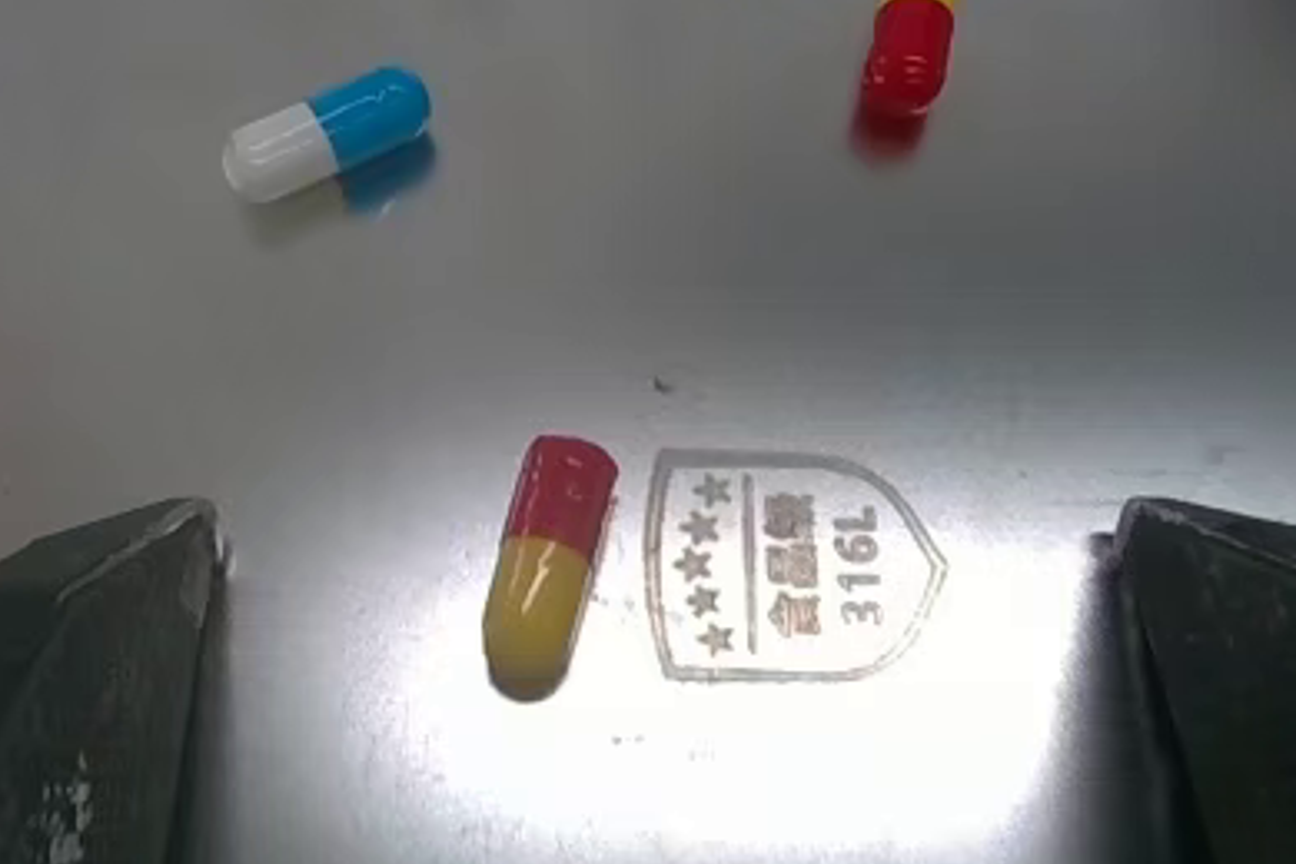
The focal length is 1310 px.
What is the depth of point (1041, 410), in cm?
10.8
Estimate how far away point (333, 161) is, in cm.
11.5
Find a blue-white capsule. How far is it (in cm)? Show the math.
Location: (367, 117)
Edges: (226, 176), (426, 93)
Apparent size = sqrt((426 - 226)^2 + (176 - 93)^2) = 217 px
Physical size ≈ 1.9 cm
Depth = focal length * physical size / apparent size = 1310 * 1.9 / 217 = 11.5 cm
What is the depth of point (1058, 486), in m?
0.105
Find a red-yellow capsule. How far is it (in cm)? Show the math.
Location: (566, 480)
Edges: (512, 695), (575, 441)
Apparent size = sqrt((575 - 512)^2 + (695 - 441)^2) = 262 px
Physical size ≈ 2.0 cm
Depth = focal length * physical size / apparent size = 1310 * 2.0 / 262 = 10.0 cm
